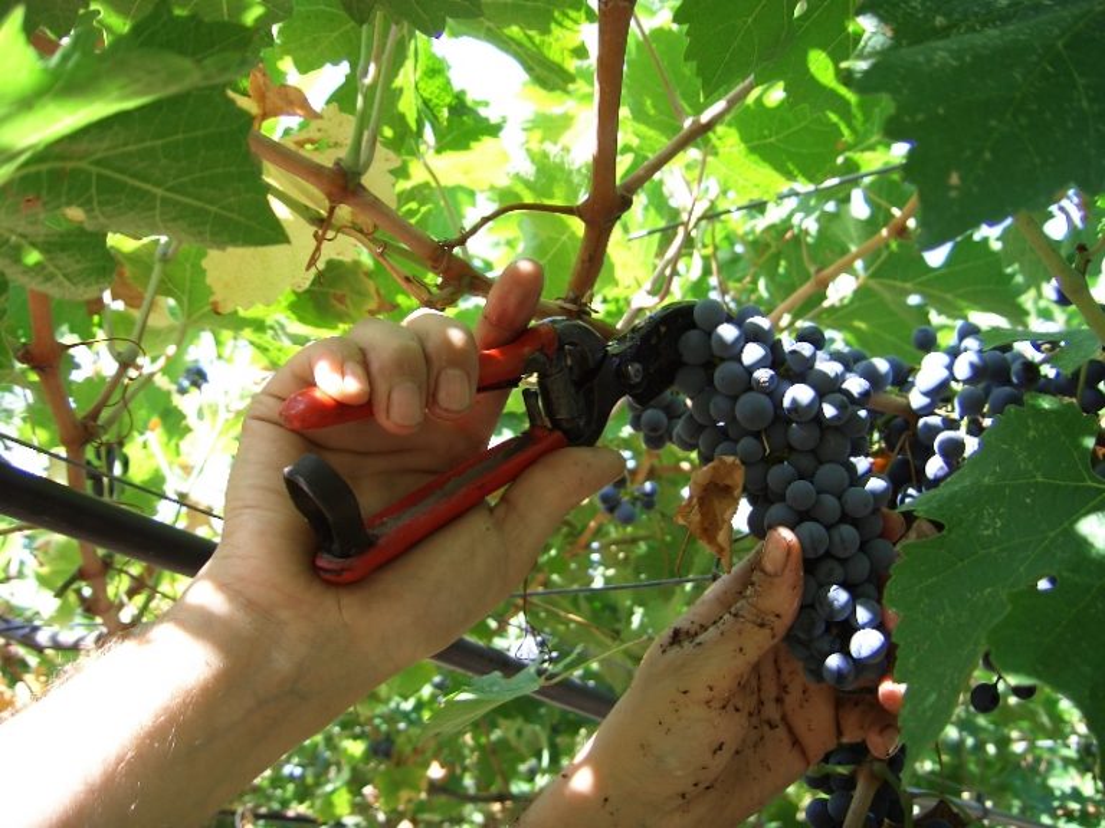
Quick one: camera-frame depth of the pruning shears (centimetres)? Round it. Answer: 73 cm
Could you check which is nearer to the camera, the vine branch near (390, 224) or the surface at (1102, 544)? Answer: the surface at (1102, 544)
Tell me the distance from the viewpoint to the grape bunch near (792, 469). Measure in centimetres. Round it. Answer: 78 cm
